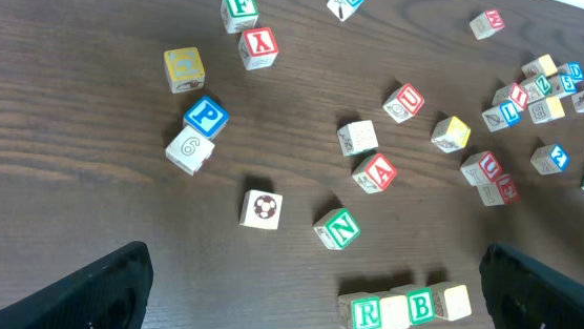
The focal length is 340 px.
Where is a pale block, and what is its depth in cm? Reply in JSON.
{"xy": [263, 203], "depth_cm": 30.5}
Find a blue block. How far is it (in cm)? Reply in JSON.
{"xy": [207, 116], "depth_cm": 30.7}
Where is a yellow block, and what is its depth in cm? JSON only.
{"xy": [183, 63], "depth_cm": 31.1}
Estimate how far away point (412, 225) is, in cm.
39.0
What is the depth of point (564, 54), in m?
0.592
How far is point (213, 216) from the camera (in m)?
0.316
